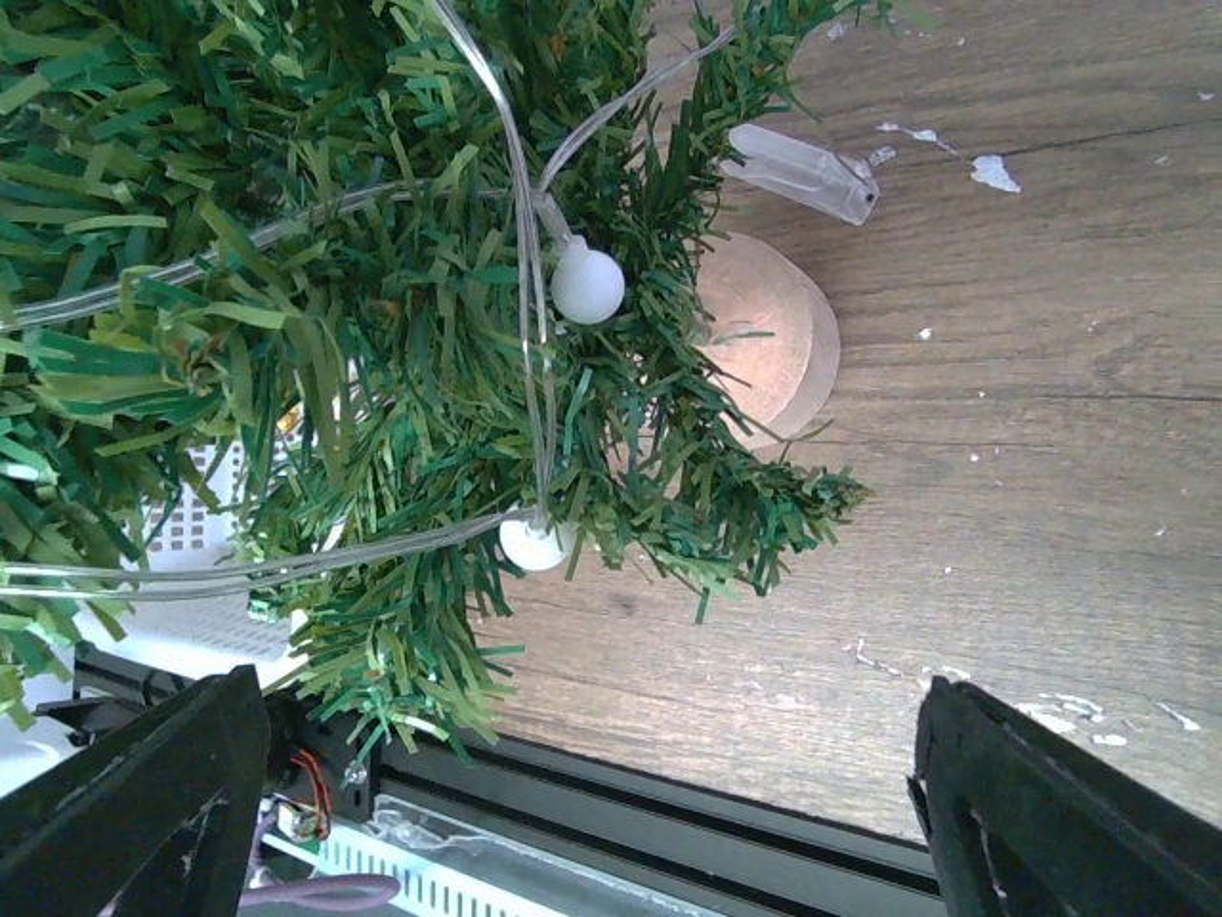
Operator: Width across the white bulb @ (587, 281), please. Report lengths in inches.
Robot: Just about 0.6 in.
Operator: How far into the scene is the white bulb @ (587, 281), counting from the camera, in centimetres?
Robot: It's roughly 15.5 cm from the lens.
